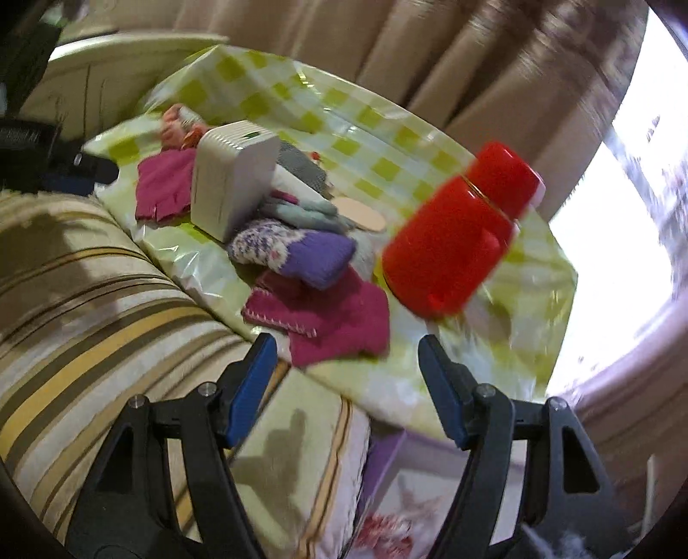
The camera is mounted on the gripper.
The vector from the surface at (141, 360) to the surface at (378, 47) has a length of 0.766 meters.
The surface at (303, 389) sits 0.186 meters from the camera.
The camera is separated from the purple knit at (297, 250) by 0.221 meters.
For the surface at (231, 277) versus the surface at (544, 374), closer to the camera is the surface at (231, 277).
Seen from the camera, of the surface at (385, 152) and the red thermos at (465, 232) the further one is the surface at (385, 152).
